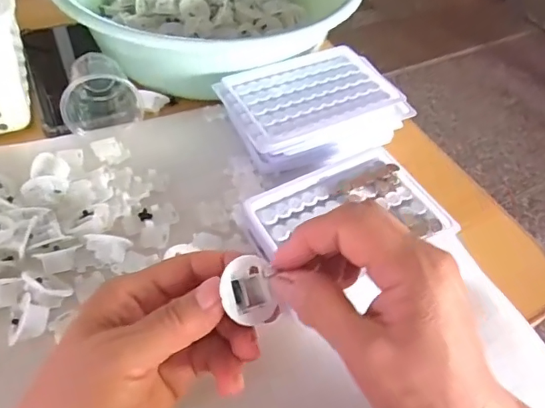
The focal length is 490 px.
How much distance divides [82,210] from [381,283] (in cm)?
24.8

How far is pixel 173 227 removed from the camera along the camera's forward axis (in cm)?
37.9

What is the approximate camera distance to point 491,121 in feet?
5.232

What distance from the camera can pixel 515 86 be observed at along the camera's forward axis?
176.5cm

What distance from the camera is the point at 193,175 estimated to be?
415mm

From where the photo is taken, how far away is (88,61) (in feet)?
1.497

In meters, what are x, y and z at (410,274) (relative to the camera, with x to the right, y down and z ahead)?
(0.056, 0.029, 0.199)

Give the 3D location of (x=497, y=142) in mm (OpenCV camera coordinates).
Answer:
(722, -198, 1556)

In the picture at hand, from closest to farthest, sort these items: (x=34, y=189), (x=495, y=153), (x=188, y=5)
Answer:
(x=34, y=189), (x=188, y=5), (x=495, y=153)

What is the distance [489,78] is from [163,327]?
1.857m

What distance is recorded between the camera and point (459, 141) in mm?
1525

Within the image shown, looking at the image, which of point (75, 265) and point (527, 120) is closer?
point (75, 265)

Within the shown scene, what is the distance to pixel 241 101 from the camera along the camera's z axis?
16.09 inches

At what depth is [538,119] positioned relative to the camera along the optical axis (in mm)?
1685

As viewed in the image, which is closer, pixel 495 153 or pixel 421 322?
pixel 421 322

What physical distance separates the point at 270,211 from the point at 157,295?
0.131 m

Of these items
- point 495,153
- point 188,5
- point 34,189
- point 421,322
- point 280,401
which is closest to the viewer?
point 421,322

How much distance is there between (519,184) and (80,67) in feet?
4.495

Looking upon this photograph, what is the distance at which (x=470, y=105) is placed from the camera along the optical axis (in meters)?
1.599

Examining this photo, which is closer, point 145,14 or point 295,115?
point 295,115

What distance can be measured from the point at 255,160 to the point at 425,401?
0.265m

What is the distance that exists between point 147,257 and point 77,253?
49 millimetres

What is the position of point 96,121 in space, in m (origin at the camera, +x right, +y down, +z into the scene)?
(-0.151, -0.071, 0.427)
